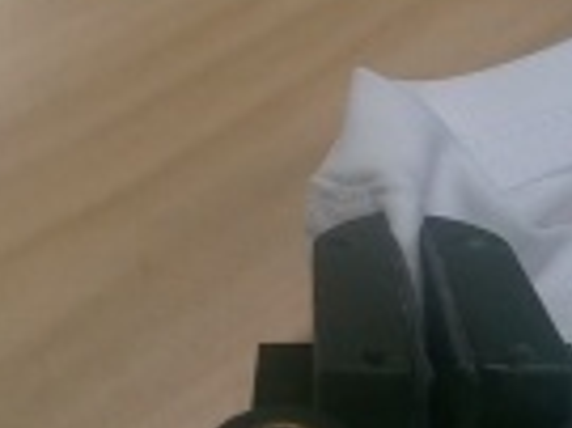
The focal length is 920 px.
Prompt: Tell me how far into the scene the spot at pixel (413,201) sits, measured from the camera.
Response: Looks like 10.4 cm.

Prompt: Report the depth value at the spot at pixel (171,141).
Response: The spot at pixel (171,141) sits about 16.7 cm away.

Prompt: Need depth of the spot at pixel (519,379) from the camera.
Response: The camera is 7.4 cm from the spot at pixel (519,379).

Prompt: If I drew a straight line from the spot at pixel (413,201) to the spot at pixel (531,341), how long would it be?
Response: They're about 2.9 cm apart.

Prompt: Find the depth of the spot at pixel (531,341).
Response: It's roughly 7.8 cm from the lens.

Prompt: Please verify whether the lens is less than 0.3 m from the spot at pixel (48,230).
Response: yes

